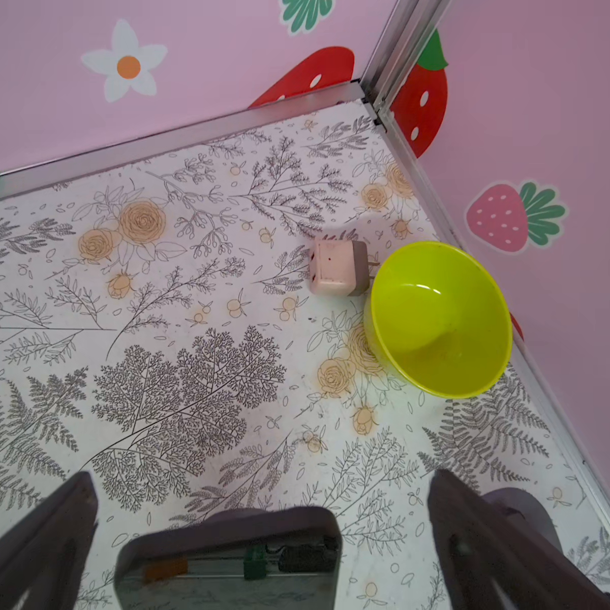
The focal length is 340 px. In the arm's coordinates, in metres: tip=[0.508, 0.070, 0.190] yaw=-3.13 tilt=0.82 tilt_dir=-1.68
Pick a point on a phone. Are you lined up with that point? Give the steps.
Phone: at (227, 559)
Where the gripper would land, going straight down: (229, 453)
Offset right in the image ≈ -0.007 m
Offset up in the image ≈ -0.018 m
Image right, in the arm's axes = (cos(yaw), sin(yaw)) = (cos(-3.13), sin(-3.13)) = (-1.000, -0.012)
Image up, in the arm's axes = (-sin(yaw), cos(yaw)) = (0.012, -1.000)
Move = offset right · image right + offset up · image up = -0.007 · (-1.000, -0.012) + (-0.018) · (0.012, -1.000) = (0.007, 0.018) m
New position = tip + move = (0.508, 0.070) + (0.007, 0.018) = (0.515, 0.088) m
Distance to move = √(0.007² + 0.018²) = 0.019 m
Lined up (within 0.02 m)? 0.019 < 0.02, so yes
